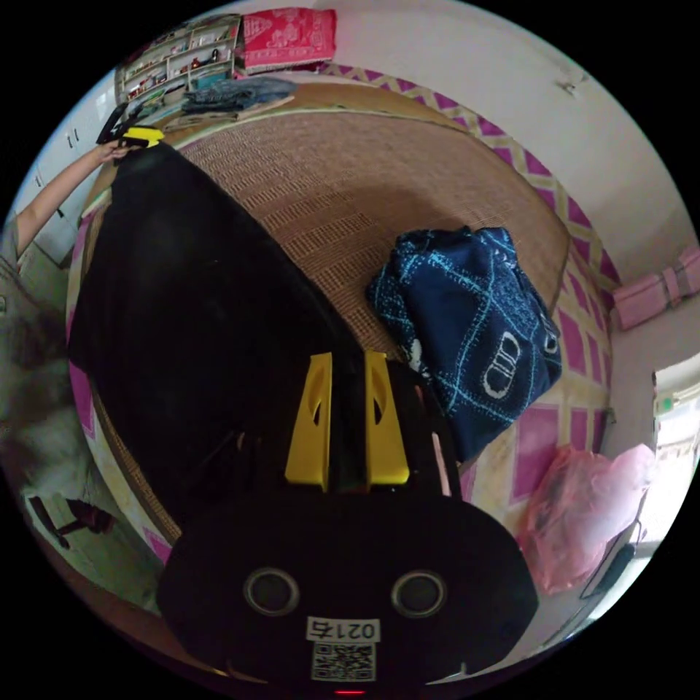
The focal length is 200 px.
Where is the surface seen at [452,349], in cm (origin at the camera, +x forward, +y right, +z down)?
(26.1, 14.0, -0.7)

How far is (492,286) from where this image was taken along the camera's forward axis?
10.11 inches

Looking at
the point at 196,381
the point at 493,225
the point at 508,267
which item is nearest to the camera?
the point at 196,381

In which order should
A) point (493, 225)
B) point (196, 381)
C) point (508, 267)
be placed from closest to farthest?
point (196, 381), point (508, 267), point (493, 225)

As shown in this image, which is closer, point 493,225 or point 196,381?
point 196,381

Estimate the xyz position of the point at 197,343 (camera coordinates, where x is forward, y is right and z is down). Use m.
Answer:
(0.225, -0.198, -0.015)

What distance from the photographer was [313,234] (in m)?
0.318

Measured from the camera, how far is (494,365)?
10.36 inches

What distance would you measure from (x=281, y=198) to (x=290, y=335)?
30.1 centimetres

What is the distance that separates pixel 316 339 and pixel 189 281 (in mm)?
220

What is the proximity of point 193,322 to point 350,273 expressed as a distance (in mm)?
245

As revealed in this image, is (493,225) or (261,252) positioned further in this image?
(493,225)

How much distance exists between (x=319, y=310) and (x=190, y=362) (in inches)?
7.28

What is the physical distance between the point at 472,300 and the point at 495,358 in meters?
0.093

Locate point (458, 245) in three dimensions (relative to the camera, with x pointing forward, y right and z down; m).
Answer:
(0.258, 0.162, -0.164)

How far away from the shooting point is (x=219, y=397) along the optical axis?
0.708 feet

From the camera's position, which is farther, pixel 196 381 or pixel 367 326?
pixel 367 326

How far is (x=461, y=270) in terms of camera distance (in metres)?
0.256

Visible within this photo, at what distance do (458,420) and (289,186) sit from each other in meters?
0.534

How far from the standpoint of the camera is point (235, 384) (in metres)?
0.223

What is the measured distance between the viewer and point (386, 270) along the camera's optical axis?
27.4cm

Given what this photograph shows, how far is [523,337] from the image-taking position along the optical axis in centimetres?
27.8

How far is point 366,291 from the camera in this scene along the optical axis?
0.976 feet
